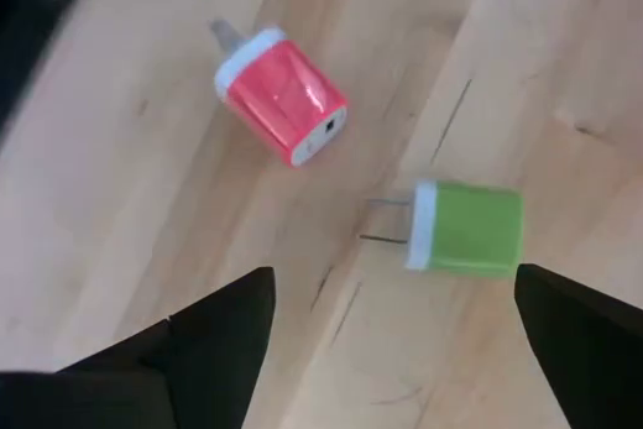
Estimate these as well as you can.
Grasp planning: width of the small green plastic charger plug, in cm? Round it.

4

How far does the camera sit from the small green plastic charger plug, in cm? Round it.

13

